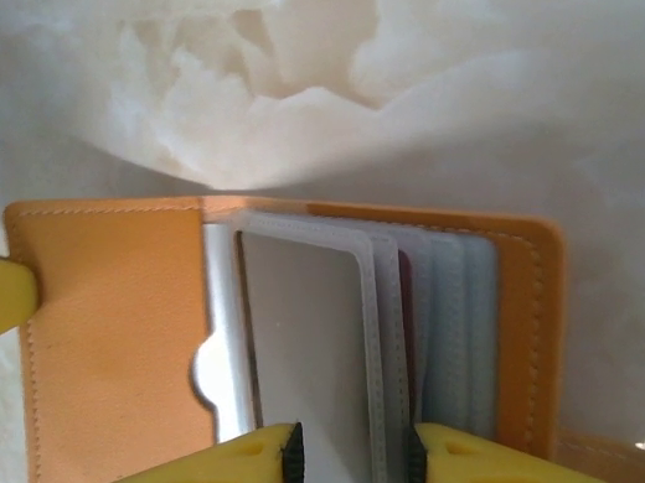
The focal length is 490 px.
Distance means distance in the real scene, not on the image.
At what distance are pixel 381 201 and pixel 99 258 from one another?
0.283ft

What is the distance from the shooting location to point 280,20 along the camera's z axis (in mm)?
120

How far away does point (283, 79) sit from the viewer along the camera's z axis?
12.2 centimetres

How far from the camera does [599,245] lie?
9.2cm

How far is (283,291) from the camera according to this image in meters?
0.115

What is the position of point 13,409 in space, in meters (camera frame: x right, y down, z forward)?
(-0.142, 0.078, 0.228)

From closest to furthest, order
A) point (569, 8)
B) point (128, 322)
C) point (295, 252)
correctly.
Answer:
1. point (569, 8)
2. point (295, 252)
3. point (128, 322)

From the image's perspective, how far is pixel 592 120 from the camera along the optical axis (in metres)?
0.089

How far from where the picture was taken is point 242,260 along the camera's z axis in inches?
4.99

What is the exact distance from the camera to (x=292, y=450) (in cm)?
8.4

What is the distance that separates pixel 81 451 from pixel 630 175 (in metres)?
0.166

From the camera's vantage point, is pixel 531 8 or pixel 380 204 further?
pixel 380 204

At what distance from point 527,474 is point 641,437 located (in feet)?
0.148

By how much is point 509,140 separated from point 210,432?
0.119 metres

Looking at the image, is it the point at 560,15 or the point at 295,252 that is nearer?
the point at 560,15

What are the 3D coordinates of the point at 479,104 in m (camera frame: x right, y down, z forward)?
(0.032, -0.028, 0.099)

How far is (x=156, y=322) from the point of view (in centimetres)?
14.6

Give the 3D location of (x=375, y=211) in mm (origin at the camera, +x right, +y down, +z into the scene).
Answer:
(12, -7, 108)

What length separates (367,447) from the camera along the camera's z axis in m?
0.097

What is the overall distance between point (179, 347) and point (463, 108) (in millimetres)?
104

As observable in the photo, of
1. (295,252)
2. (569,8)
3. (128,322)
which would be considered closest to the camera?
(569,8)

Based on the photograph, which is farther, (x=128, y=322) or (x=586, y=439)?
(x=128, y=322)

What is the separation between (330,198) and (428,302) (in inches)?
1.68
